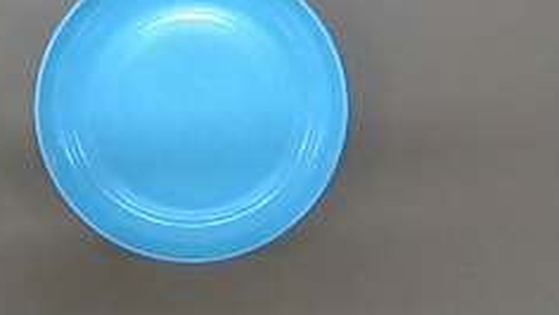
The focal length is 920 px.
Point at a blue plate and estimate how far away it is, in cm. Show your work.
Location: (190, 84)
Edge pixels: (36, 108), (347, 108)
Span in the image = 347 - 36 = 311 px
True span ~ 19.6 cm
Depth = focal length * true span / span in the image = 920 * 19.6 / 311 = 58.0 cm
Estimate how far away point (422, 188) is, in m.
0.616
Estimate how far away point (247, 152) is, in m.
0.602
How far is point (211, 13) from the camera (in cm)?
59.3
